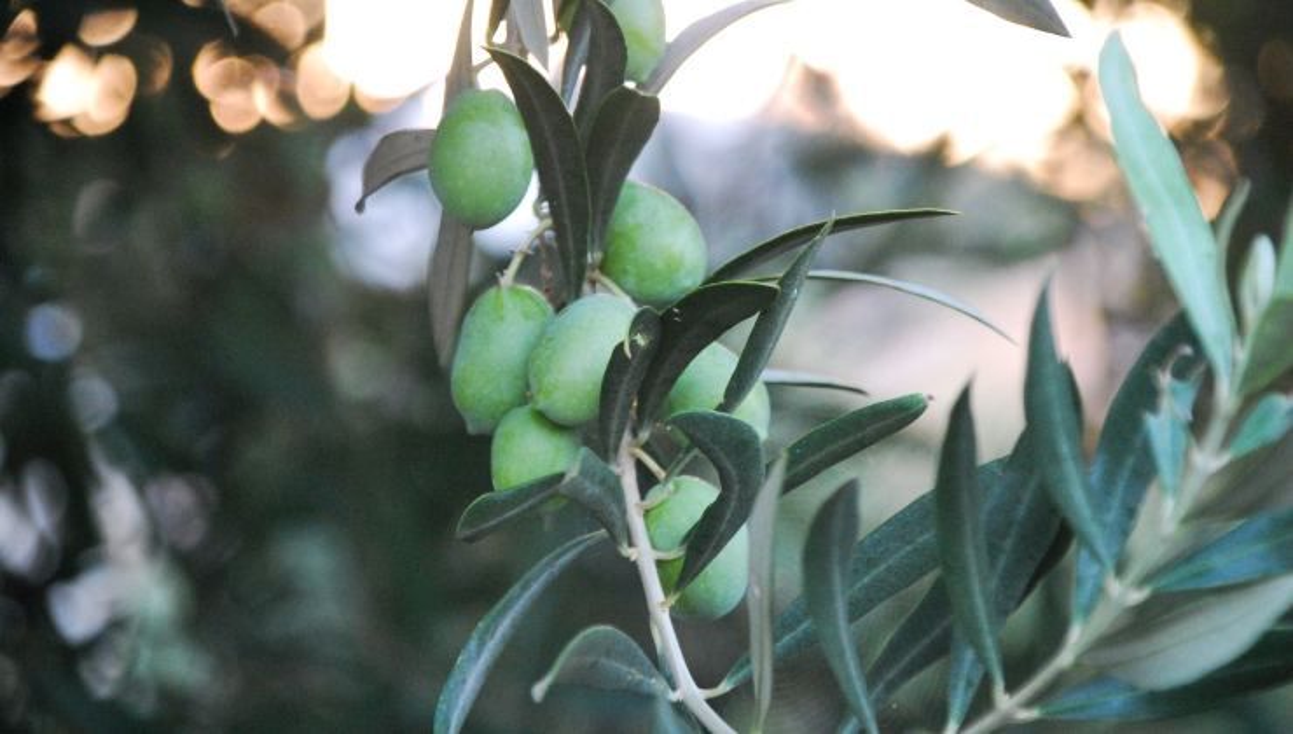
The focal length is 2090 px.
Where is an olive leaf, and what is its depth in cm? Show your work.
Pixel: (809, 235)
Edges: (706, 280), (956, 212)
Span in the image = √((956 − 706)² + (280 − 212)²) = 259 px
True span ≈ 4.2 cm
Distance from the camera = focal length × true span / span in the image = 2090 × 4.2 / 259 = 33.9 cm
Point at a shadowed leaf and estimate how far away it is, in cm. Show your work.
Pixel: (731, 483)
Edges: (685, 588), (729, 416)
Span in the image = √((729 − 685)² + (588 − 416)²) = 178 px
True span ≈ 2.6 cm
Distance from the camera = focal length × true span / span in the image = 2090 × 2.6 / 178 = 30.5 cm
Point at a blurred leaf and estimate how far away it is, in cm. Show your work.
Pixel: (1169, 208)
Edges: (1106, 41), (1229, 380)
Span in the image = √((1229 − 1106)² + (380 − 41)²) = 361 px
True span ≈ 4.8 cm
Distance from the camera = focal length × true span / span in the image = 2090 × 4.8 / 361 = 27.8 cm
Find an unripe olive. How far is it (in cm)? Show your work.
Pixel: (497, 353)
Edges: (469, 432), (519, 285)
Span in the image = √((519 − 469)² + (432 − 285)²) = 155 px
True span ≈ 2.6 cm
Distance from the camera = focal length × true span / span in the image = 2090 × 2.6 / 155 = 35.1 cm
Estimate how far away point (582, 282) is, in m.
0.348
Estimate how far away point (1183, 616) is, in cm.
28.0
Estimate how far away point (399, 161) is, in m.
0.388
